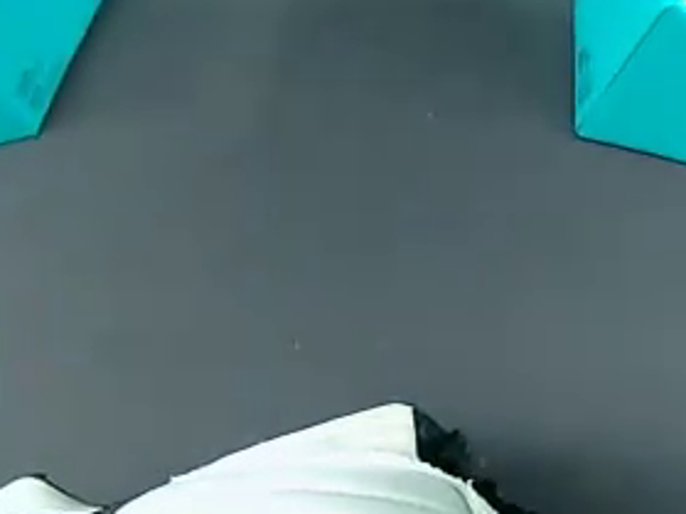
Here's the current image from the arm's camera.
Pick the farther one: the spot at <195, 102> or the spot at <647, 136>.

the spot at <195, 102>

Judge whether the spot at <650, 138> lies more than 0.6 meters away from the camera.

no

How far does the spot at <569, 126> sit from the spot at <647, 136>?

about 0.055 meters

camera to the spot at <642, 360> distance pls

about 0.276 meters

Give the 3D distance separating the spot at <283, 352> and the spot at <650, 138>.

about 0.274 meters

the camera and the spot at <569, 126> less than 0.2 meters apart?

no

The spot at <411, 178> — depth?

about 0.325 meters

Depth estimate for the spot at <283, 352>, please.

about 0.299 meters

